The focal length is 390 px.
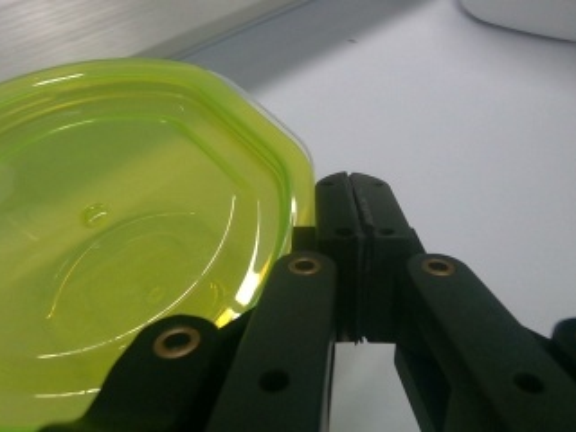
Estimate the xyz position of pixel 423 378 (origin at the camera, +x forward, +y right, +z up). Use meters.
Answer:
(0.070, 0.025, -0.030)

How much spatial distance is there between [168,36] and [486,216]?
0.18 meters

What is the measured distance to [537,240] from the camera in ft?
0.56

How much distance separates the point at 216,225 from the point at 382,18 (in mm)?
181

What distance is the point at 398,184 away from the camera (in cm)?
18.2

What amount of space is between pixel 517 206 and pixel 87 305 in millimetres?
186

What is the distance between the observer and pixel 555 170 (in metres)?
0.19

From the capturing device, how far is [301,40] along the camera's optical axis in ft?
0.76

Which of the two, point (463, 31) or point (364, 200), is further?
point (463, 31)

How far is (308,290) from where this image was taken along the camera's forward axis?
2.83 inches

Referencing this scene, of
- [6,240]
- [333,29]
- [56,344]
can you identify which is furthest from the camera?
[333,29]

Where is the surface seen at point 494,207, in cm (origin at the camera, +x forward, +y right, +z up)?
(17.8, 9.8, 0.4)

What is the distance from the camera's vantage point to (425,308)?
0.217 ft

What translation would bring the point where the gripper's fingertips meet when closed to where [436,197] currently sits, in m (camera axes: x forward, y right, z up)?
(0.069, 0.050, 0.011)

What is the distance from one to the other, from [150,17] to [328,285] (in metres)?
0.19

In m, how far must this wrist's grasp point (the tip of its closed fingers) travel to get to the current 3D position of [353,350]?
0.06

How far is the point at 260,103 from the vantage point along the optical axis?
201 millimetres

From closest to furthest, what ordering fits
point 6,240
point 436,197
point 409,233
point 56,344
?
1. point 409,233
2. point 56,344
3. point 6,240
4. point 436,197

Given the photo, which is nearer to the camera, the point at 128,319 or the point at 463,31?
the point at 128,319

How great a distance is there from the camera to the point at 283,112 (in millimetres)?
201

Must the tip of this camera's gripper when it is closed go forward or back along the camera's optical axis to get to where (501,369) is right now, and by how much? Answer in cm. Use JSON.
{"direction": "back", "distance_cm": 6.0}

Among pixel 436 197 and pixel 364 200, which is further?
pixel 436 197

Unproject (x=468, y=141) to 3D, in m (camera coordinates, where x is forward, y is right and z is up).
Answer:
(0.199, 0.096, 0.040)

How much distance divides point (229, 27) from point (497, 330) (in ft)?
0.69

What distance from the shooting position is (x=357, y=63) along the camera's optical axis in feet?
0.74

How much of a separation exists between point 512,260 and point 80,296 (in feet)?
0.56

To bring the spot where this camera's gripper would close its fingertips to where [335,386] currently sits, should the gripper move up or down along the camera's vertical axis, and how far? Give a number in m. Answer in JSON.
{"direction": "down", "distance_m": 0.057}
